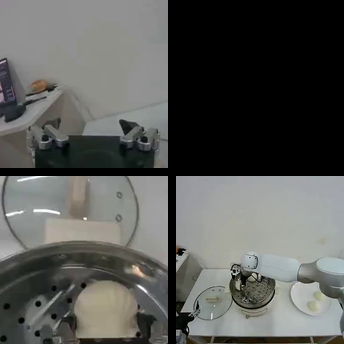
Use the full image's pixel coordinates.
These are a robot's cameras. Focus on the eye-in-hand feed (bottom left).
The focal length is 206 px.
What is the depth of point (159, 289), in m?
0.219
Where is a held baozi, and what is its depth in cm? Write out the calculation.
Location: (106, 308)
Endpoints: (74, 309), (137, 309)
Size in the image = 137 − 74 = 63 px
Real size ≈ 6.1 cm
Depth = focal length × real size / size in the image = 206 × 6.1 / 63 = 19.9 cm
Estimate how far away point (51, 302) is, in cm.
23.4
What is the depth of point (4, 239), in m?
0.390
